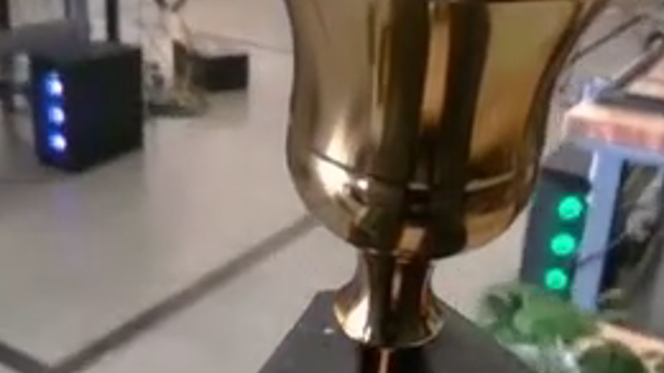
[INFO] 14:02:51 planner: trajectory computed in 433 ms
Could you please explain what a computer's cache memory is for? Cache memory keeps frequently used data close to the processor so that it can be reached more quickly.
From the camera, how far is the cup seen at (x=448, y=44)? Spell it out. seven centimetres
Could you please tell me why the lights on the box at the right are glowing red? The lights on the box at the right are actually glowing green, not red.
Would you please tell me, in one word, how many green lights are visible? Three
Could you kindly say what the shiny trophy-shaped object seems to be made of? It seems to be made of polished, gold-coloured metal, or something with a metallic finish.
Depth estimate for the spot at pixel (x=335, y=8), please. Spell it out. seven centimetres
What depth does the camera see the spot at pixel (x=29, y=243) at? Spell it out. two hundred eighty-three centimetres
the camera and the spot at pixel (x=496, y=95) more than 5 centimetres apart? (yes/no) yes
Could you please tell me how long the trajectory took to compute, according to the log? 433 ms
